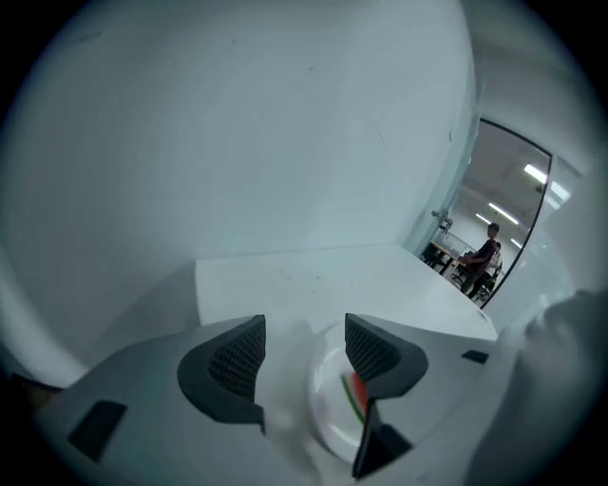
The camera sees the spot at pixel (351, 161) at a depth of 215 mm.
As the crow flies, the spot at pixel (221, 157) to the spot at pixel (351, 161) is 195 mm.
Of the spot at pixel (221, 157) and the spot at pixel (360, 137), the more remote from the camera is the spot at pixel (360, 137).
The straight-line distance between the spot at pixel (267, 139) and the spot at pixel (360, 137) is 156 mm.
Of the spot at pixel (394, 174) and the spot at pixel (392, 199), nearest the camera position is the spot at pixel (394, 174).
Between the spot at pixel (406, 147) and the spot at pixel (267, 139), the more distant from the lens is the spot at pixel (406, 147).
